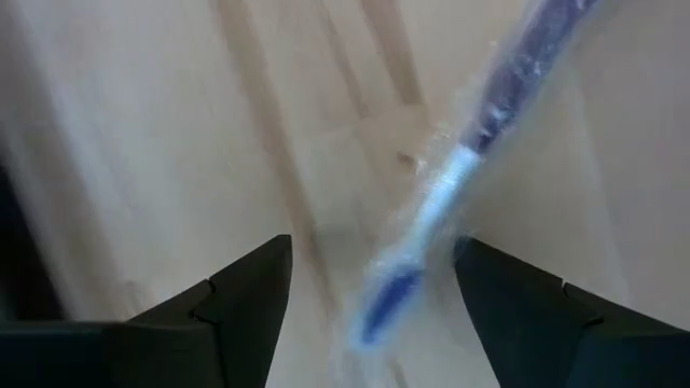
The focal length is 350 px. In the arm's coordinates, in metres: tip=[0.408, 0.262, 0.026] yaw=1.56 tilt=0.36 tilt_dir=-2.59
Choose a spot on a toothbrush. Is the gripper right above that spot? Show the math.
Toothbrush: at (511, 87)
Spot straight below the gripper: (379, 257)
Gap right in the picture ≈ 0.036 m
Gap up in the picture ≈ 0.049 m
Picture right, in the arm's axes = (cos(yaw), sin(yaw)) = (cos(1.56), sin(1.56)) = (0.011, 1.000)
Picture up, in the arm's axes = (-sin(yaw), cos(yaw)) = (-1.000, 0.011)
Move = gap right * picture right + gap up * picture up = 0.036 * (0.011, 1.000) + 0.049 * (-1.000, 0.011) = (-0.049, 0.037) m
Target = tip + move = (0.408, 0.262) + (-0.049, 0.037) = (0.359, 0.299) m
Distance to move = sqrt((-0.049)^2 + 0.037^2) = 0.061 m
Lined up (within 0.02 m)? 0.061 >= 0.02, so no
